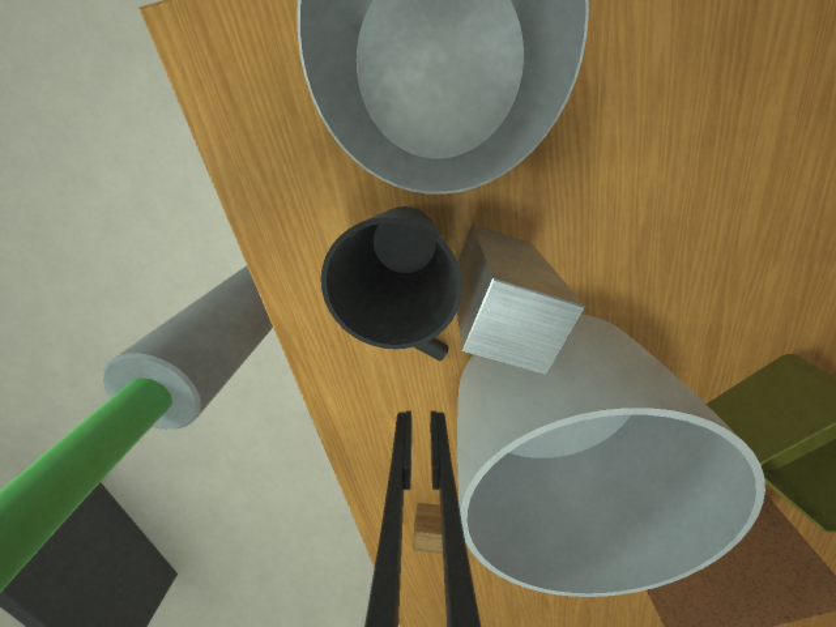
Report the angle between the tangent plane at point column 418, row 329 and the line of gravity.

~7 degrees

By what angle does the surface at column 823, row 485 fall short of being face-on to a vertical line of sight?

~90 degrees

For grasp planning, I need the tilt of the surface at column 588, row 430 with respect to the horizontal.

~0 degrees

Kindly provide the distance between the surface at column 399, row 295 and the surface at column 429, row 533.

~28.0 cm

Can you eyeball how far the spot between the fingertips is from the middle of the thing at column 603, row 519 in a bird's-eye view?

~18.5 cm

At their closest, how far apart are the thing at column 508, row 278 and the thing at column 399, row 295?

~0.6 cm

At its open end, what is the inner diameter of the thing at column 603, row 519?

~17.3 cm

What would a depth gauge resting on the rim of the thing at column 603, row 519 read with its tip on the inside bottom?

~12.0 cm

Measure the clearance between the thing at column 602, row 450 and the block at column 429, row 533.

~10.0 cm

